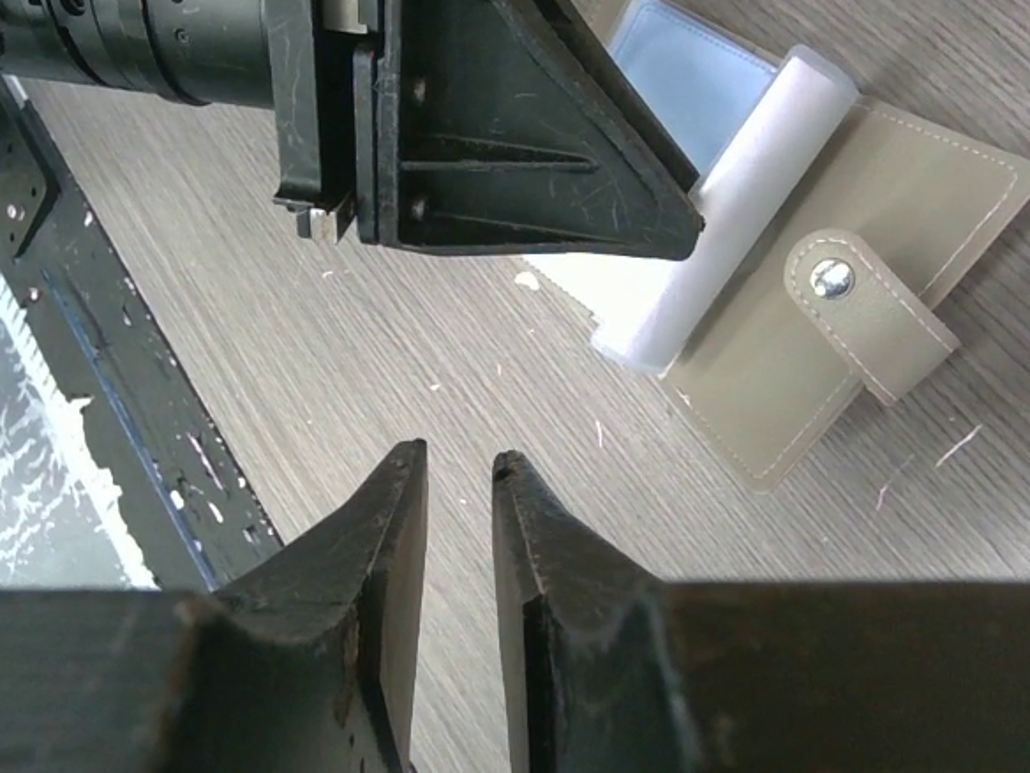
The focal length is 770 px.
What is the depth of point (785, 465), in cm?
22.2
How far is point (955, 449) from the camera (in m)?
0.222
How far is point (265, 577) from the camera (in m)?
0.085
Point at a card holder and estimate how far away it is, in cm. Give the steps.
Position in the image: (873, 207)
Opposite edges: (734, 468), (967, 138)
Apparent size = sqrt((967 - 734)**2 + (468 - 138)**2) = 404 px
True size ~ 10.9 cm
Depth = focal length * true size / apparent size = 770 * 10.9 / 404 = 20.8 cm
